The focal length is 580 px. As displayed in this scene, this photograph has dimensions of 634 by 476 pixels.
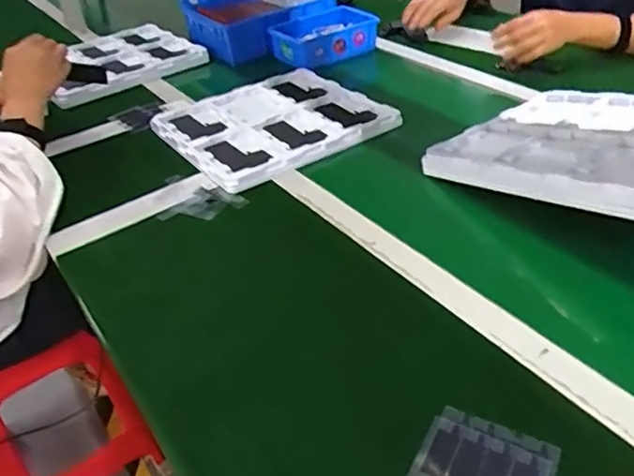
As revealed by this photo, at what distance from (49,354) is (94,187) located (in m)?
0.321

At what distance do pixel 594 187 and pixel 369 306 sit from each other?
0.257 metres

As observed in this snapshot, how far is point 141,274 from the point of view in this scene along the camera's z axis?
0.741 metres

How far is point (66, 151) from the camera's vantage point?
107.4 centimetres

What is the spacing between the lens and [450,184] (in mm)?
779

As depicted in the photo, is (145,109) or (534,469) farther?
(145,109)

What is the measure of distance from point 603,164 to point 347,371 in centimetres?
35.9

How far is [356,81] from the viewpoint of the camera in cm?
123.6

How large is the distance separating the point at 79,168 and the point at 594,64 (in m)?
0.959

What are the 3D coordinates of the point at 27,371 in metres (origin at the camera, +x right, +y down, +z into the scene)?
(-0.512, 0.236, 1.028)

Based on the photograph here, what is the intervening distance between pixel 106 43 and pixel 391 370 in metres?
1.453

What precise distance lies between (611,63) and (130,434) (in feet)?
3.799

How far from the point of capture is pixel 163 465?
1265 mm

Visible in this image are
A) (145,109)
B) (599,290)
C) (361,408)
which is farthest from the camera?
(145,109)

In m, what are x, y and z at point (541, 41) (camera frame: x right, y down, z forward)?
(0.394, -0.344, 1.019)

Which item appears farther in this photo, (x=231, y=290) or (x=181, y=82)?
(x=181, y=82)

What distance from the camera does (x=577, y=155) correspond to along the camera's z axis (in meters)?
0.684

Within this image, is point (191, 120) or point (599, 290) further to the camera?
point (191, 120)

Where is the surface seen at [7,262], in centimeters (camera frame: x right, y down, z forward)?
(-41.9, 3.4, 78.9)

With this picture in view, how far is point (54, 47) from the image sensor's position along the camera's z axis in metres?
1.008

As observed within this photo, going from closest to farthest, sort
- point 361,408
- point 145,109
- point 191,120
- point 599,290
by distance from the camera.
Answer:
point 361,408 < point 599,290 < point 191,120 < point 145,109

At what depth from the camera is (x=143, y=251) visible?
2.524 ft

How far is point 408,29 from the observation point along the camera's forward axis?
1245 millimetres
